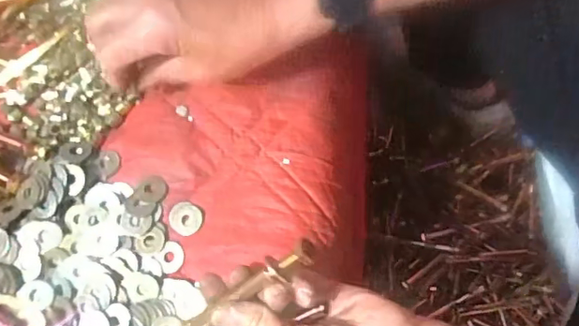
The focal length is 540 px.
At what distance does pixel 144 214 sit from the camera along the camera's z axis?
39.7 centimetres

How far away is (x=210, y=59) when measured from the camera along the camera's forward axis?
1.167 feet

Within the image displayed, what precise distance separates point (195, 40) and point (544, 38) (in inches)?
10.97

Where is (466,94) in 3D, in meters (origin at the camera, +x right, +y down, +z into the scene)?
(0.251, -0.097, 0.743)

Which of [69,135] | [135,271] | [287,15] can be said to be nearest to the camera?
[287,15]

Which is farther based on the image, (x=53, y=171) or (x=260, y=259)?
(x=53, y=171)

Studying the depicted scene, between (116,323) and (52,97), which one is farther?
(52,97)

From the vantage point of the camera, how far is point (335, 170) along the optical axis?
15.62 inches

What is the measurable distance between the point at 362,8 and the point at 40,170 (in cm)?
26.0

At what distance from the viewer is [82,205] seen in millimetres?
410

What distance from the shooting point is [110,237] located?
398 millimetres

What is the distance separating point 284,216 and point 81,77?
19.7 centimetres

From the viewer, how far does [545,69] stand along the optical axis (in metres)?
0.42

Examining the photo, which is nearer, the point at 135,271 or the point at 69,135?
the point at 135,271

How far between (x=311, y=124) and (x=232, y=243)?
10.4cm

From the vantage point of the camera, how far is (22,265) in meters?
0.40

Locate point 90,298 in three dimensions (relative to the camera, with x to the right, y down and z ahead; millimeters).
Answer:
(-136, 95, 384)

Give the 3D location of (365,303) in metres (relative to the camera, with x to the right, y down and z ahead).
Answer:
(0.044, 0.082, 0.302)

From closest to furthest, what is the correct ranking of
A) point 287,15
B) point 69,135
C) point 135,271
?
point 287,15 → point 135,271 → point 69,135

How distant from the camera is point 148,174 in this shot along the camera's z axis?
41.0cm

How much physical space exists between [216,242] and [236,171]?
0.05m

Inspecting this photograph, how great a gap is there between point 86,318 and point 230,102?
182mm

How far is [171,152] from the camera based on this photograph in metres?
0.41
